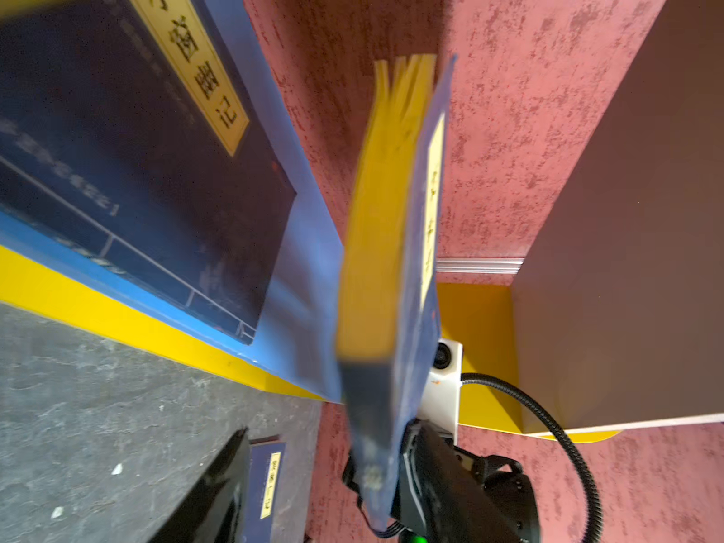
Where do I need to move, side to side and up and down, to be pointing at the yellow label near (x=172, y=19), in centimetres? 7.1 cm left, 12.0 cm up
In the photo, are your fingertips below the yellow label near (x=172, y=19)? Yes
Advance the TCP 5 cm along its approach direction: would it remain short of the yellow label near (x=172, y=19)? Yes
